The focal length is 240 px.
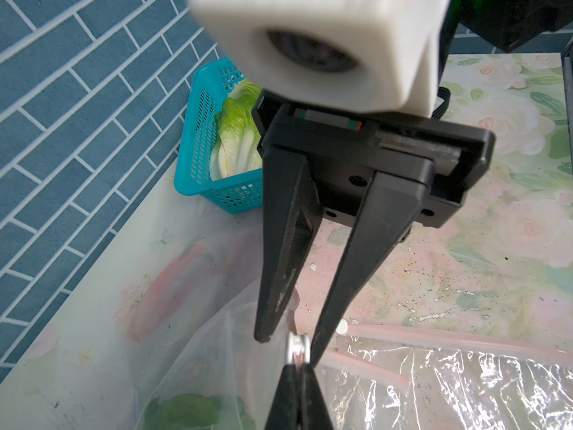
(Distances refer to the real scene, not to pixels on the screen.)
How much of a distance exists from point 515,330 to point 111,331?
0.537 meters

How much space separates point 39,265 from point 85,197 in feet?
0.384

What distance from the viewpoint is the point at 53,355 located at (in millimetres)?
374

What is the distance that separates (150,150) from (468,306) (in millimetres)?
608

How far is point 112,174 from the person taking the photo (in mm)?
469

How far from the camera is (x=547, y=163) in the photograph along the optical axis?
1.118 ft

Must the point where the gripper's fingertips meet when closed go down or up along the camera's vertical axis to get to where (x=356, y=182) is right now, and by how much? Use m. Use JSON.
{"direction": "up", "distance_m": 0.069}

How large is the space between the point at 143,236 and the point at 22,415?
27.5 cm

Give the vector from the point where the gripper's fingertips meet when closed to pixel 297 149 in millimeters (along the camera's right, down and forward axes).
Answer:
(0, -81, 10)

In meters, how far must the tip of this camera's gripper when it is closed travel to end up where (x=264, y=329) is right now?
0.021

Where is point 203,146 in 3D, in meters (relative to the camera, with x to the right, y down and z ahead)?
(-0.144, -0.108, 0.432)

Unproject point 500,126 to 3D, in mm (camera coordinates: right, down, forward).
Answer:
(359, -138, 395)

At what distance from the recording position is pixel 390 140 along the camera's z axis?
9.2 centimetres

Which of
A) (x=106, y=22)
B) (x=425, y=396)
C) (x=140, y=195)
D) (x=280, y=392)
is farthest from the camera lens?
(x=140, y=195)

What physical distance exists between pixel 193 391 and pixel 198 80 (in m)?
0.500

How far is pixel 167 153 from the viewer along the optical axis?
56.4 centimetres

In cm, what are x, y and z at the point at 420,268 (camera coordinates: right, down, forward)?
(17.7, 6.7, 30.5)

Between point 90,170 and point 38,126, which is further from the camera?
point 90,170

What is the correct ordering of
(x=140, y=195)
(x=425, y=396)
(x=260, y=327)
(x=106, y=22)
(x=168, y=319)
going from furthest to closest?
(x=140, y=195), (x=106, y=22), (x=168, y=319), (x=425, y=396), (x=260, y=327)

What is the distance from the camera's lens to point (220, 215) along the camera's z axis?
438 mm

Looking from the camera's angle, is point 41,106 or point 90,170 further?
point 90,170

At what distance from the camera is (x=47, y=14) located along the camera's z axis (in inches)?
14.30

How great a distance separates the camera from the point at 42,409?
0.334 metres

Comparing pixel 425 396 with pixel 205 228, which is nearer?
pixel 425 396

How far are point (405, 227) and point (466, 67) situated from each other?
0.591 m

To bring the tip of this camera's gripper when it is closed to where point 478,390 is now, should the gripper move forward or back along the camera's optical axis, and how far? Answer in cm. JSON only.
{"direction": "forward", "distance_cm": 13.6}

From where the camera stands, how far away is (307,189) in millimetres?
110
